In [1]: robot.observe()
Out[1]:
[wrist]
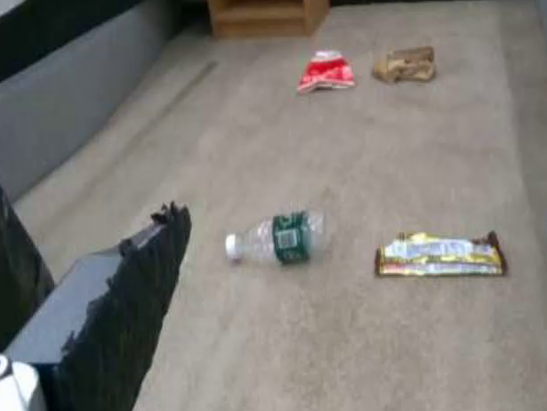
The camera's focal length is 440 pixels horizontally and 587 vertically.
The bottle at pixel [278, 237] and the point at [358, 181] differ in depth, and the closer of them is the bottle at pixel [278, 237].
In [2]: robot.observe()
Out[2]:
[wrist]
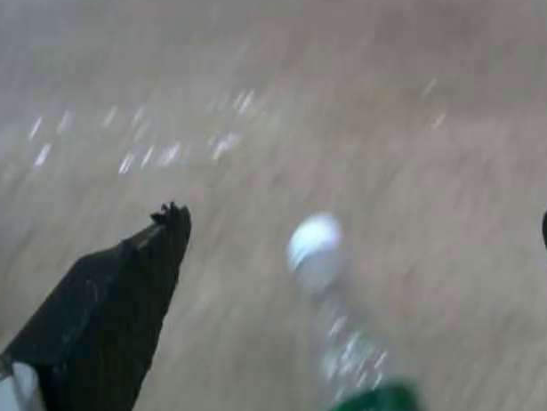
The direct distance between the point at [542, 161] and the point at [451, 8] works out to 0.15 m.
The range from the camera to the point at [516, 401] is 0.24 m.
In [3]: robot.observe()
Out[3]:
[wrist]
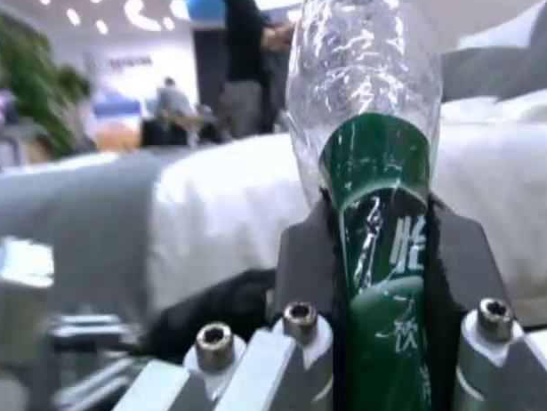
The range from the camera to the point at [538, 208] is 0.63 m.
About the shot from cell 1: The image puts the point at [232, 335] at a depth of 0.67 m.
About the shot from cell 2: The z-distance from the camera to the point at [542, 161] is 0.31 m.
